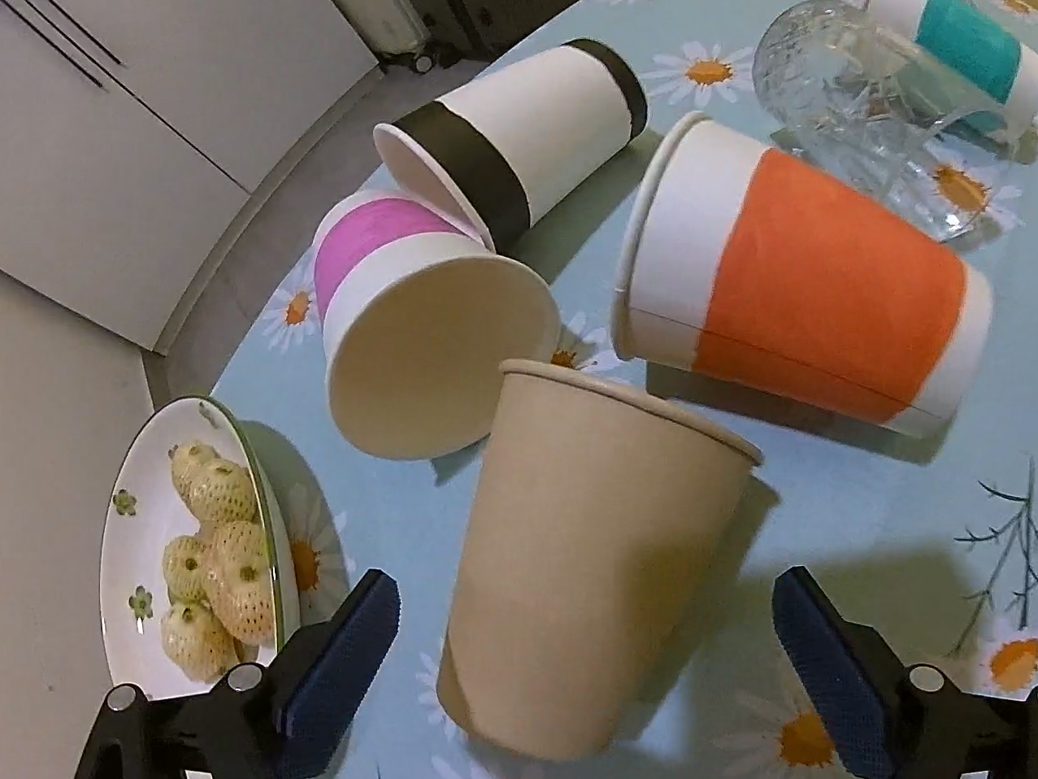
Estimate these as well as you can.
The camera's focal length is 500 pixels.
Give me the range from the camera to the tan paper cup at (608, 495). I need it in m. Somewhere near 0.097 m.
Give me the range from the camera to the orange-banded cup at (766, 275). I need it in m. Somewhere near 0.105 m.
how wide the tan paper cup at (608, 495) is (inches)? Approximately 2.1 in.
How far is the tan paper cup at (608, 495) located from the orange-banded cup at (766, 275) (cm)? The distance is about 6.1 cm.
